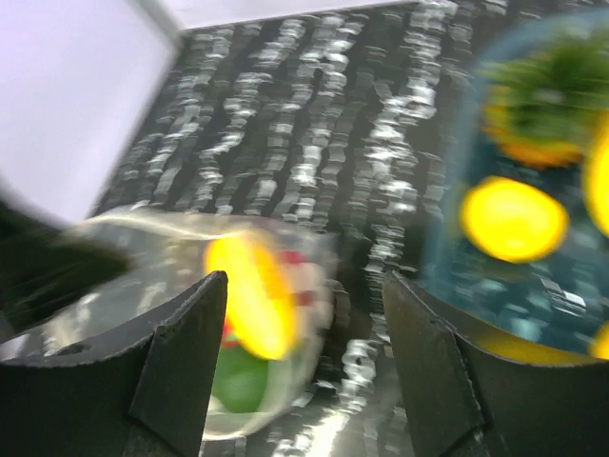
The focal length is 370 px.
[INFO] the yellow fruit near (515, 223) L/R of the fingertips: Right
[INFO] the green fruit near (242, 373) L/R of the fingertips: Left
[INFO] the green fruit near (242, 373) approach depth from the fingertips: 1 inch
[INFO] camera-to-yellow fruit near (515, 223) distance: 13 inches
